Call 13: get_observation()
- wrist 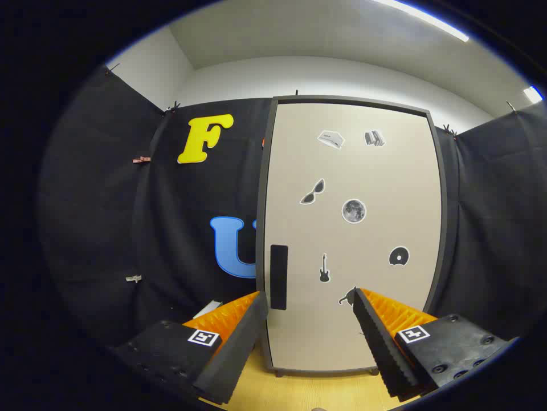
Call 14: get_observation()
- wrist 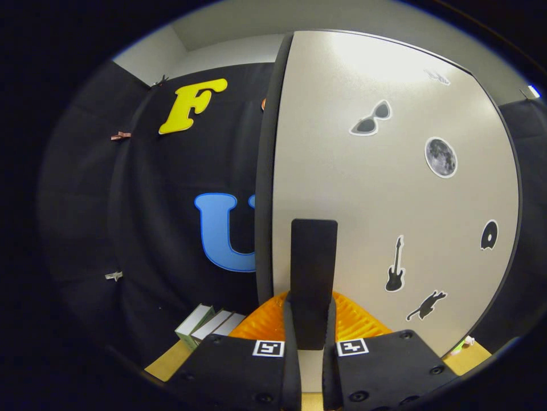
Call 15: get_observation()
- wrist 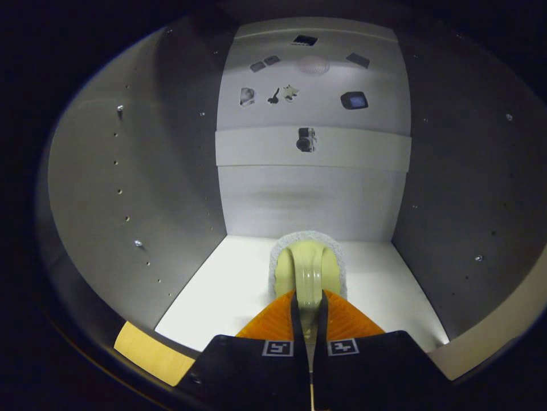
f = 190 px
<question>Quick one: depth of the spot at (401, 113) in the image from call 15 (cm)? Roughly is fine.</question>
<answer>I'd say 24 cm.</answer>
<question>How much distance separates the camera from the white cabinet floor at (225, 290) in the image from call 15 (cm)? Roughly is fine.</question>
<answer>Somewhere near 24 cm.</answer>
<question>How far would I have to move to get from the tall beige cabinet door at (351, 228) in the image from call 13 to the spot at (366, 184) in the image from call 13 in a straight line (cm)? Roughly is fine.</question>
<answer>My estimate is 10 cm.</answer>
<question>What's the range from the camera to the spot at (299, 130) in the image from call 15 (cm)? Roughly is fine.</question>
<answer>The spot at (299, 130) in the image from call 15 sits about 29 cm away.</answer>
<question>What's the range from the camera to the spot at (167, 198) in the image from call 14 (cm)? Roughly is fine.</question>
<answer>About 65 cm from the camera.</answer>
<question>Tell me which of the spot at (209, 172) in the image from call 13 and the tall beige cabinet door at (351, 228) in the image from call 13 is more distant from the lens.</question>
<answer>The spot at (209, 172) in the image from call 13.</answer>
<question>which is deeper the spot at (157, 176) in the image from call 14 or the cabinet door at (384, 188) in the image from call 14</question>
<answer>Looks like the spot at (157, 176) in the image from call 14.</answer>
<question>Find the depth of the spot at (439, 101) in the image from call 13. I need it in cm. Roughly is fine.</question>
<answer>It's roughly 92 cm from the lens.</answer>
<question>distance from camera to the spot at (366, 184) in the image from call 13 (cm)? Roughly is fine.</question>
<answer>It's 30 cm away.</answer>
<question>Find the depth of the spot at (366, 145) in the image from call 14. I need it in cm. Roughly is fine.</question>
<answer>That's 13 cm.</answer>
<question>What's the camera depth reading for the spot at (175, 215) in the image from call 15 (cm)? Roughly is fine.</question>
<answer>24 cm from the camera.</answer>
